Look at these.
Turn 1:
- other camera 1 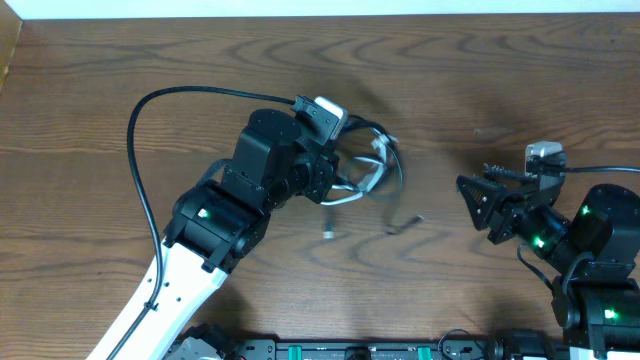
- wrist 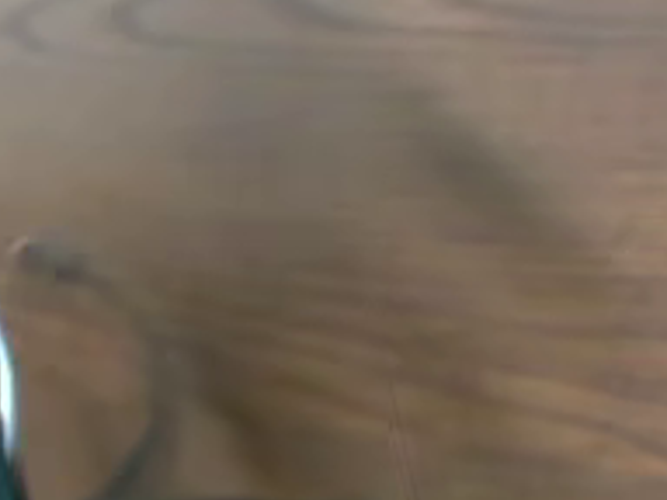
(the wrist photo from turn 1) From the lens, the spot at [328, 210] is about 507mm away.
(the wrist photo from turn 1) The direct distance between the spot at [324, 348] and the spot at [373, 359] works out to 22mm.
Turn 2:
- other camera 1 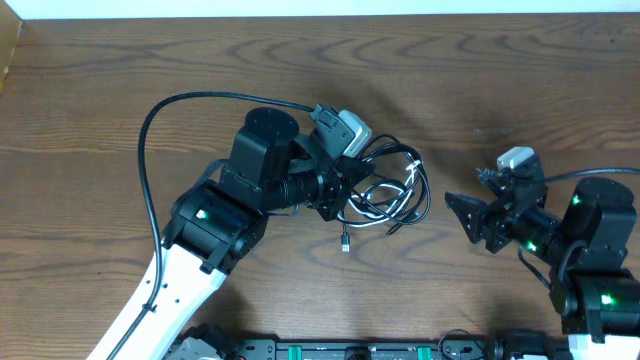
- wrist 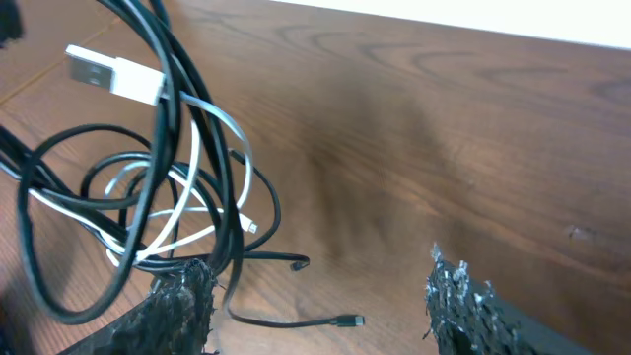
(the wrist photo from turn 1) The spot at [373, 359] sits 449mm from the camera.
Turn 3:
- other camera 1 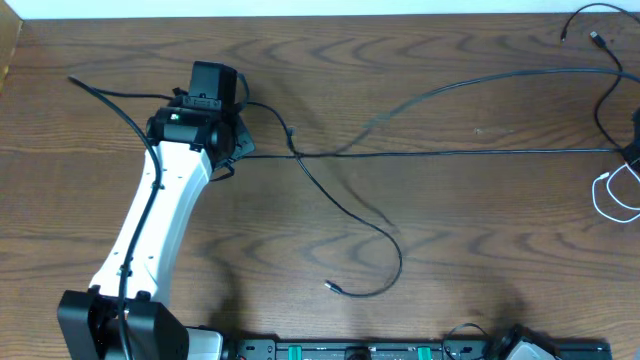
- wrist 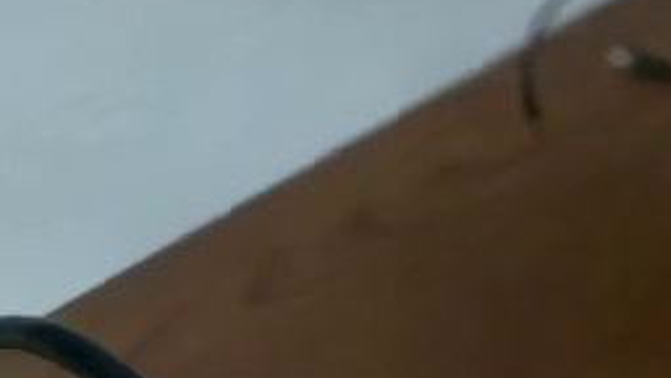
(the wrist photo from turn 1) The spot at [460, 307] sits 451mm from the camera.
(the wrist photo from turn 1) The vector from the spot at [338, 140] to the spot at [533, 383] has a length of 164mm.
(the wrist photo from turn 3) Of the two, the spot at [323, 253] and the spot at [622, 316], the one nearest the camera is the spot at [622, 316].
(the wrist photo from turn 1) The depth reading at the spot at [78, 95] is 627mm.
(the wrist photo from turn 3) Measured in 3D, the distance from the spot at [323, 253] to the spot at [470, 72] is 185mm.
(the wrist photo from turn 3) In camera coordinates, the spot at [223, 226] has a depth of 697mm.
